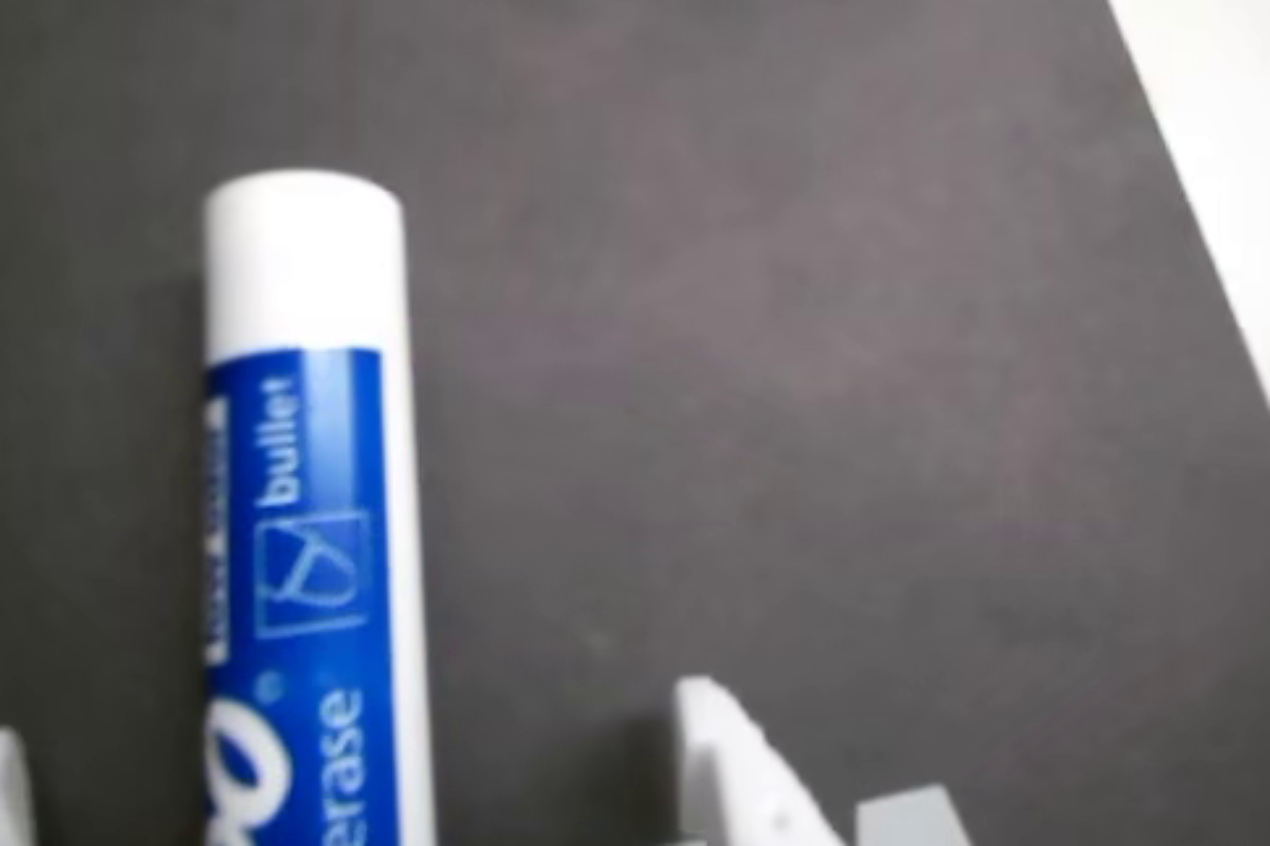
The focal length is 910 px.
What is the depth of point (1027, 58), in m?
0.11
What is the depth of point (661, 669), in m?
0.09
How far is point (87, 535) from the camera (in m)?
0.08
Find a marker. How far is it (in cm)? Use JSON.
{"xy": [318, 718], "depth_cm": 6.6}
